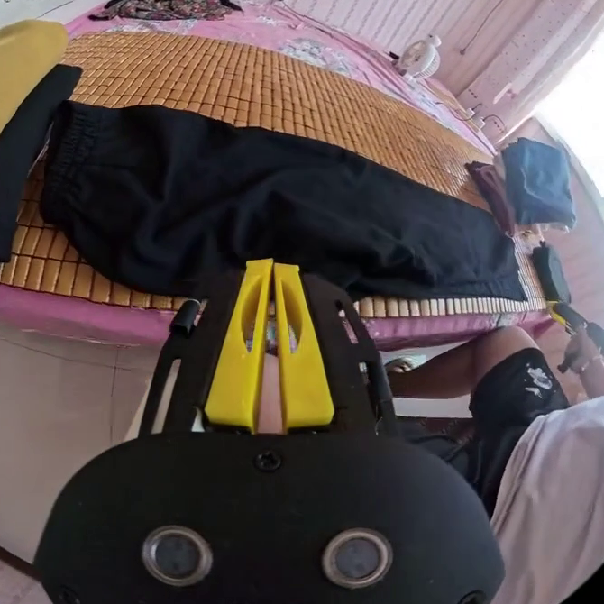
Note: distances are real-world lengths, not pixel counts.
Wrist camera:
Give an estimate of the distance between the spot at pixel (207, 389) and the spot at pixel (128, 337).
~0.230 m
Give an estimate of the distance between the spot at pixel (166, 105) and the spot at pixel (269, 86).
~0.240 m
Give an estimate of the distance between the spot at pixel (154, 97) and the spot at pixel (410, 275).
~0.525 m
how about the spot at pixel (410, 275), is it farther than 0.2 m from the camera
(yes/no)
yes
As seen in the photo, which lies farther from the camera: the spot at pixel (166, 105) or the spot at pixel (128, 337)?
the spot at pixel (166, 105)
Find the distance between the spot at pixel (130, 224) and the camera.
~0.210 m
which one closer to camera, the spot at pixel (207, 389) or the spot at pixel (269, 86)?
the spot at pixel (207, 389)
